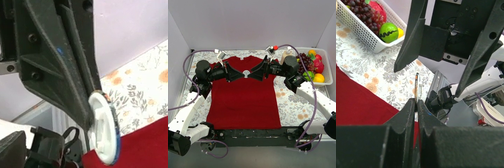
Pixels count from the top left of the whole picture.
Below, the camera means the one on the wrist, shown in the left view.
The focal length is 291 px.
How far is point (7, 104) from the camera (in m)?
0.87
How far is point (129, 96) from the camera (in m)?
0.69
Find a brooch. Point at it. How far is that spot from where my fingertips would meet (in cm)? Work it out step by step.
Where the fingertips would meet: pixel (97, 137), depth ≈ 14.9 cm
Brooch: pixel (102, 130), depth ≈ 16.3 cm
Ahead = object depth - fingertip depth = 16.3 - 14.9 = 1.4 cm
Right of the fingertips ≈ 0.3 cm
Down from the fingertips ≈ -0.2 cm
Straight-line distance = sqrt(ahead^2 + right^2 + down^2) = sqrt(1.4^2 + 0.3^2 + (-0.2)^2) = 1.4 cm
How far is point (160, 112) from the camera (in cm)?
60.2
